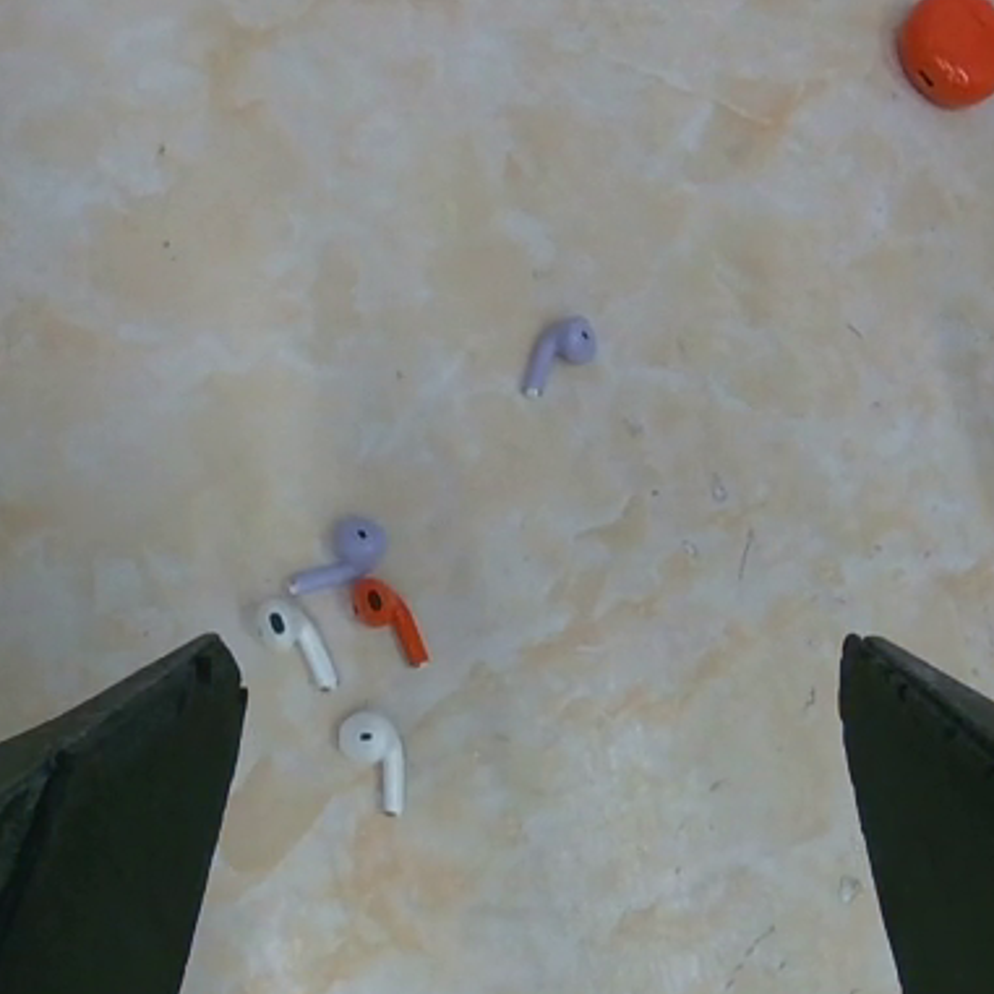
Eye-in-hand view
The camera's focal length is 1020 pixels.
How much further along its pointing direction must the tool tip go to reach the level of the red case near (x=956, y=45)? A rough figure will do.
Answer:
~337 mm
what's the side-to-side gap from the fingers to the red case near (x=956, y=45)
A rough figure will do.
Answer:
Right 167 mm
